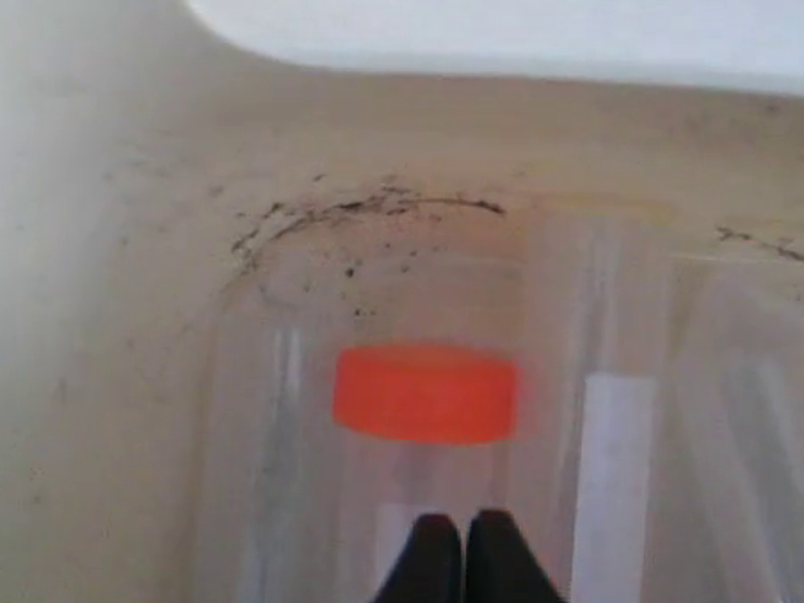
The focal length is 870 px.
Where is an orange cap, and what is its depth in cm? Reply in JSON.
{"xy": [429, 393], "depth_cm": 15.6}
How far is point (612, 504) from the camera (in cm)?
17.7
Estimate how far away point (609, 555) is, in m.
0.177
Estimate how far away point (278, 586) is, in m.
0.186
